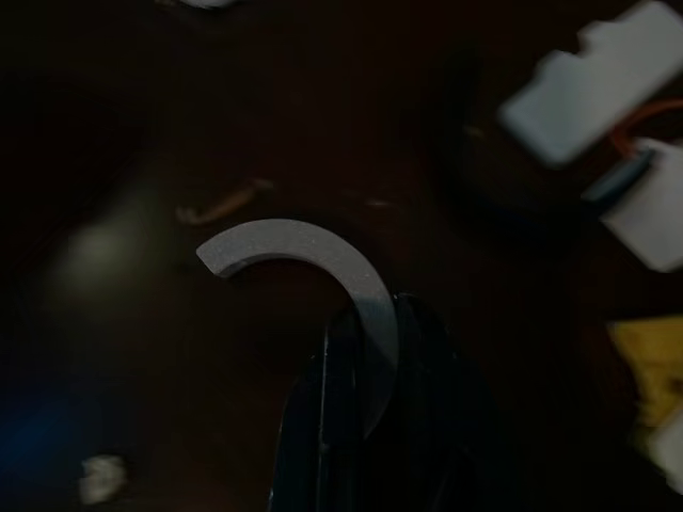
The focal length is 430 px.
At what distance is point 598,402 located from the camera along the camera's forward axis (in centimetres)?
10.2

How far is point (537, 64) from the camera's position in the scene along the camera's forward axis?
0.12m

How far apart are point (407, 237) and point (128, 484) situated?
0.09 m

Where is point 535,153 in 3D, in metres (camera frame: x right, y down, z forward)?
(0.051, -0.026, 0.114)

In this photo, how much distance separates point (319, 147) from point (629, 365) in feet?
0.31

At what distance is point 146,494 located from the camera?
0.09m

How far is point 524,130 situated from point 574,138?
0.53 inches

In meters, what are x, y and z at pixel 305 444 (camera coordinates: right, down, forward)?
(-0.006, 0.031, 0.069)

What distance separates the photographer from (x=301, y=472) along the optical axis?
66 millimetres

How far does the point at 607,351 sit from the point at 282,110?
10.3 cm

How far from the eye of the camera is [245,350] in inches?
4.07

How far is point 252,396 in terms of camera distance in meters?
0.10

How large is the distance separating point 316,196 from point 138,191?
0.149 feet

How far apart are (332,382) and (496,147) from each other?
0.08 metres

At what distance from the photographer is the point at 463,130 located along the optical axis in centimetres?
11.5

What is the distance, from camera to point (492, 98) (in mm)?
117

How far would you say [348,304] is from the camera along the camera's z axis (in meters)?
0.10

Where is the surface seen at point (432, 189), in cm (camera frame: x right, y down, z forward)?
(2.4, -1.6, 11.3)
